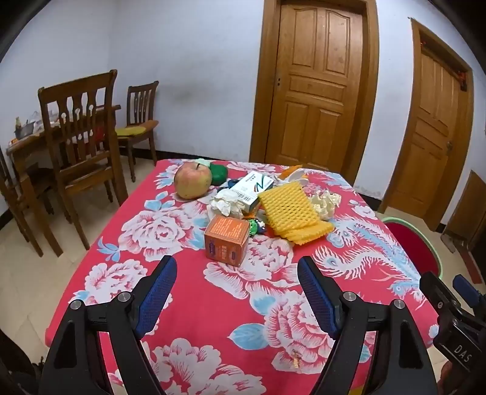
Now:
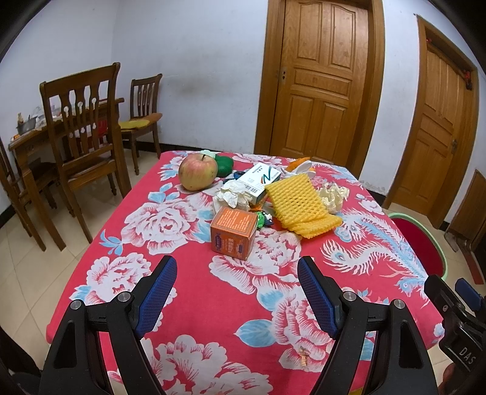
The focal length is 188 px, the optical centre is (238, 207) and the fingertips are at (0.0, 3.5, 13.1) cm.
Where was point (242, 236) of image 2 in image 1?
[235, 243]
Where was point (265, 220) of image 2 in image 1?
[258, 228]
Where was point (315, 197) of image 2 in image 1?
[307, 204]
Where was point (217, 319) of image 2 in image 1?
[211, 323]
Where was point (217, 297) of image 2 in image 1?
[211, 301]
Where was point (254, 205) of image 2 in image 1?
[248, 213]
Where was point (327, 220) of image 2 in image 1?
[319, 227]
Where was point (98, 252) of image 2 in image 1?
[96, 258]
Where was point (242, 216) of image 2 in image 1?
[235, 224]
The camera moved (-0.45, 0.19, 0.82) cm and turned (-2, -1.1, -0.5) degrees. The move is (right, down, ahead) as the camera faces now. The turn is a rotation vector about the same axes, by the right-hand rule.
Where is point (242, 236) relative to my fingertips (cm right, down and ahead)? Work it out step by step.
In image 1: (235, 243)
Lens distortion: small
Without the rotation = (235, 243) rotated by (2, 1.1, 0.5) degrees = (238, 236)
Parallax in x = 238 - 242 = -4 px, too small to triangulate
Depth by eye ~ 20.8 cm
Right of the camera = (x - centre x) * depth / focal length = (242 - 238) * 20.8 / 188 = 0.4 cm
Down from the camera = (y - centre y) * depth / focal length = (236 - 207) * 20.8 / 188 = 3.2 cm
Offset = (right, down, depth) - fingertips = (0.4, 3.2, 20.8) - (0.0, 3.5, 13.1) = (0.4, -0.3, 7.7) cm
Would the fingertips close on that exact spot? no
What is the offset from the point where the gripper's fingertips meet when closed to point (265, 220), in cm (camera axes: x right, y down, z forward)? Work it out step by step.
In image 1: (258, 228)
Lens distortion: small
Without the rotation = (258, 228) rotated by (2, 1.1, 0.5) degrees = (261, 222)
Parallax in x = 261 - 265 = -4 px, too small to triangulate
Depth by eye ~ 28.3 cm
Right of the camera = (x - centre x) * depth / focal length = (265 - 238) * 28.3 / 188 = 4.1 cm
Down from the camera = (y - centre y) * depth / focal length = (220 - 207) * 28.3 / 188 = 2.0 cm
Offset = (right, down, depth) - fingertips = (4.1, 2.0, 28.3) - (0.0, 3.5, 13.1) = (4.1, -1.5, 15.2) cm
Would the fingertips close on that exact spot? no
